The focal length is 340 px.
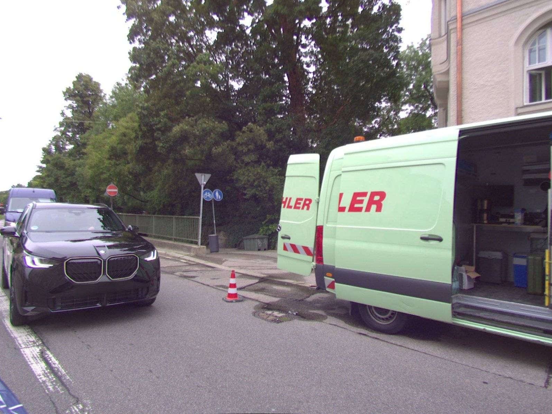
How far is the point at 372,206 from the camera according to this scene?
4.59 metres

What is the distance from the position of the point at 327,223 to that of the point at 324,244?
33cm

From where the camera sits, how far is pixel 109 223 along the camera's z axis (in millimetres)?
6250

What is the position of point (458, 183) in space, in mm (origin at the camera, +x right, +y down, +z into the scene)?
(2014, -251, 3911)

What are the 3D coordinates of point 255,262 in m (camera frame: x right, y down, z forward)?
(-0.76, 1.91, 12.11)

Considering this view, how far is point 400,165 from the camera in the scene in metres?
4.40

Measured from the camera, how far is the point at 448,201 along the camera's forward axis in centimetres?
394

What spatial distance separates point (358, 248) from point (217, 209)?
18.4 metres

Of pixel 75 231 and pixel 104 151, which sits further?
pixel 104 151

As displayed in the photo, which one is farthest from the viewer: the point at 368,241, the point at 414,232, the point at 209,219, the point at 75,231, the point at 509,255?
the point at 209,219

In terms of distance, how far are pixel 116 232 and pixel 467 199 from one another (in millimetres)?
5554

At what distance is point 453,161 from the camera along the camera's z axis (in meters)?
3.99

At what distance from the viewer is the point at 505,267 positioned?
193 inches

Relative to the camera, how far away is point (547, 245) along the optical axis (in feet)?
15.7

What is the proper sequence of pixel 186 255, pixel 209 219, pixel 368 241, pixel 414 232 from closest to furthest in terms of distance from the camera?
pixel 414 232
pixel 368 241
pixel 186 255
pixel 209 219

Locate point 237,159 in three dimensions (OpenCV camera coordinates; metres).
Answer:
(-2.29, -2.73, 20.14)

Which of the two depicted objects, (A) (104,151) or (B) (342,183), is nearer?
(B) (342,183)

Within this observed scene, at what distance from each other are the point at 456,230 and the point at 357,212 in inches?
48.6

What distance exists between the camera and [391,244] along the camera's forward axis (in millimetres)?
4326

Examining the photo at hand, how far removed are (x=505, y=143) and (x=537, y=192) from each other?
80 cm

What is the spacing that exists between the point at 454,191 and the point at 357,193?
1.21 metres

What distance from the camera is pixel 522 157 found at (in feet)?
16.5

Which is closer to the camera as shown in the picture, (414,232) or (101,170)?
(414,232)
